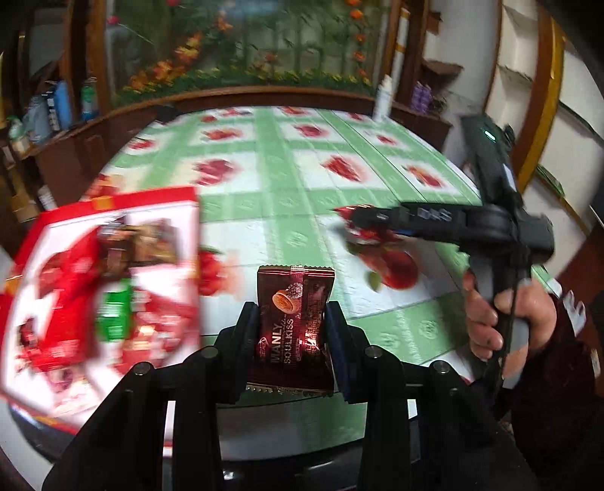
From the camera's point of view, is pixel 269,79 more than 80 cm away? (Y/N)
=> Y
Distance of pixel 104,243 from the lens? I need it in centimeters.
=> 15.1 cm
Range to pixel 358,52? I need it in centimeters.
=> 106.3 cm
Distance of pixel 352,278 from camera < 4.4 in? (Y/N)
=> N
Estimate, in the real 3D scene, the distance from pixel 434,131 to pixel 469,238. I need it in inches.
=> 67.9 in
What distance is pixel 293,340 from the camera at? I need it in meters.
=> 0.102 m
